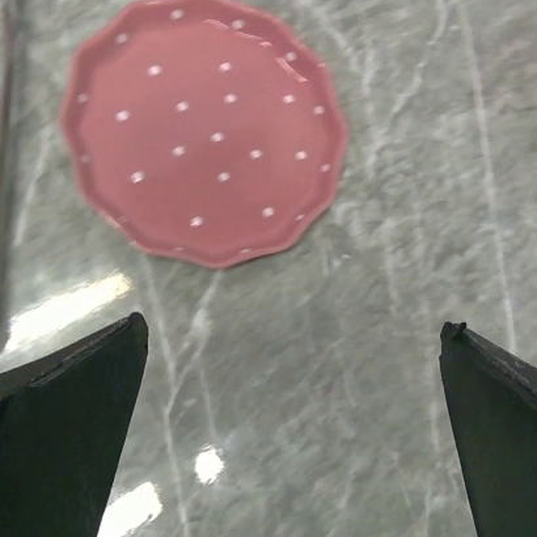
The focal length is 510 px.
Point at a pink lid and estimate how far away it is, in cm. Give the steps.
Pixel: (202, 119)
Edge pixels: (66, 96), (341, 160)
Apparent span = sqrt((341 - 66)**2 + (160 - 96)**2) = 282 px
Physical span ~ 19.2 cm
Distance from the camera = focal length * physical span / apparent span = 510 * 19.2 / 282 = 34.7 cm
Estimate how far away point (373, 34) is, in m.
0.43
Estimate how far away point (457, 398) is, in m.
0.13
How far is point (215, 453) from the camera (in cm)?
35.9
